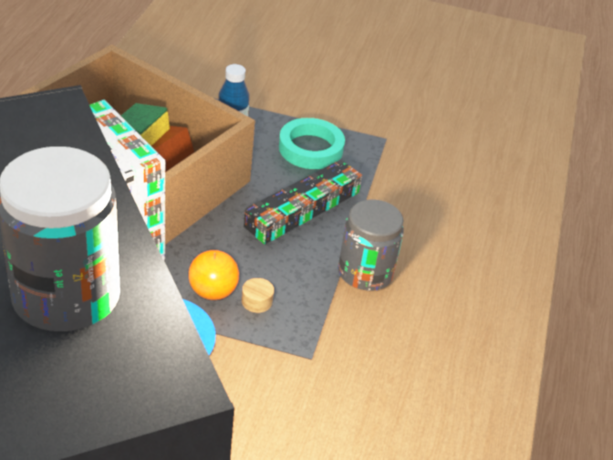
- d(the spot at x=417, y=339, the cylinder seen at x=257, y=295): 0.7 feet
- further back: the spot at x=60, y=126 or the cylinder seen at x=257, y=295: the cylinder seen at x=257, y=295
- estimated depth of the box seen at x=301, y=201: 4.9 feet
- viewer distance to the spot at x=151, y=222: 4.2 feet
- the jar seen at x=370, y=245 depth (from camera): 4.4 feet
- the spot at x=603, y=456 distance from lens: 7.0 feet
- camera depth of the spot at x=384, y=234: 4.4 feet
